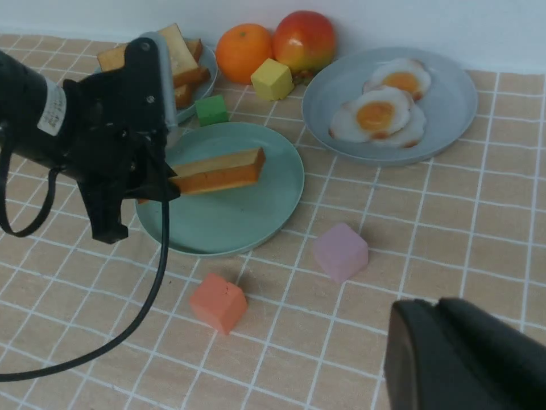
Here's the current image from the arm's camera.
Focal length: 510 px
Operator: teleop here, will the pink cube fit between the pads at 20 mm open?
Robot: Nope.
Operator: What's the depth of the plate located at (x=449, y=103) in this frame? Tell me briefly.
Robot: 579 mm.
